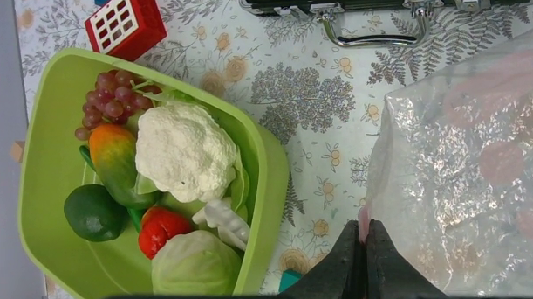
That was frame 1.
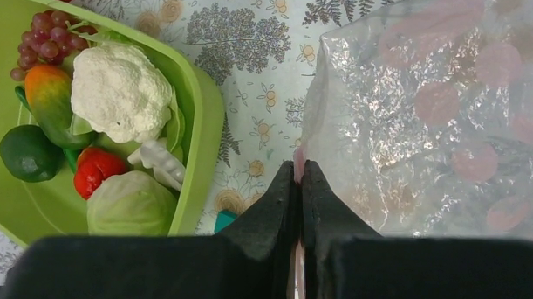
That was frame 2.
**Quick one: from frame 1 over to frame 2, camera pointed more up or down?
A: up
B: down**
B

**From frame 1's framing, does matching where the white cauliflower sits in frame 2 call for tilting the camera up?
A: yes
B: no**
B

